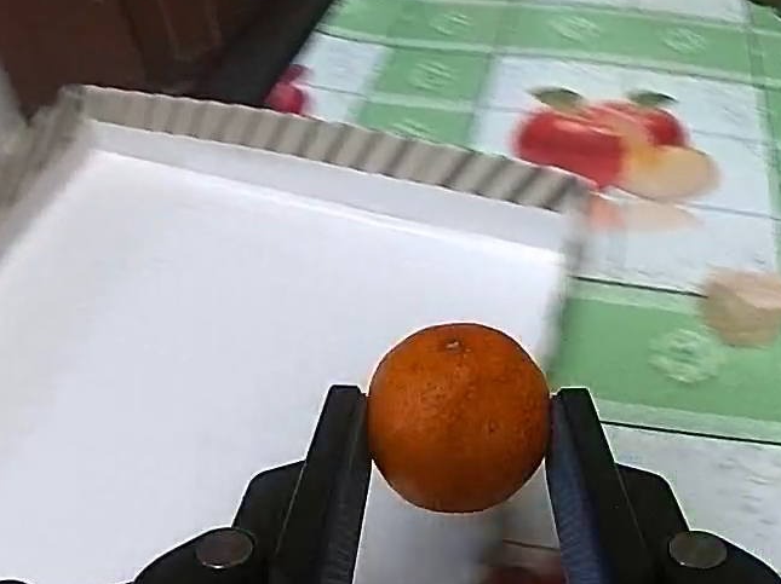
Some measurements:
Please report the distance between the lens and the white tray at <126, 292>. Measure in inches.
It's about 10.3 in away.
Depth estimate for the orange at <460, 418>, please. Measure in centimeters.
Roughly 10.8 cm from the viewpoint.
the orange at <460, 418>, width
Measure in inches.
The orange at <460, 418>: about 1.1 in.
